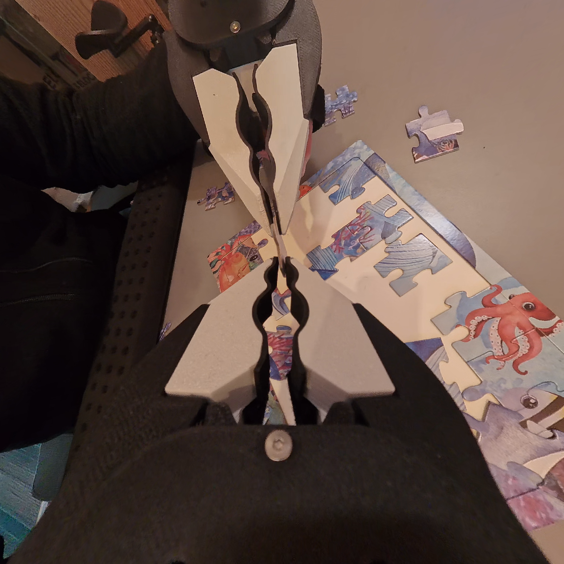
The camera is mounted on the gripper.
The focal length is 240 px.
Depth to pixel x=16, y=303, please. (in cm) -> Maybe 24.1cm.
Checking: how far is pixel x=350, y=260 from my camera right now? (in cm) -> I'd say 21.8cm.
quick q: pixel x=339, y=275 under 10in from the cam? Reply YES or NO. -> YES
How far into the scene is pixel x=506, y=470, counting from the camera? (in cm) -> I'd estimate 14.0cm.
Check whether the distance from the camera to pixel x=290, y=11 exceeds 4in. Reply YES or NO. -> YES
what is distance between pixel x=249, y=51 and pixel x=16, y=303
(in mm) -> Just about 313mm.
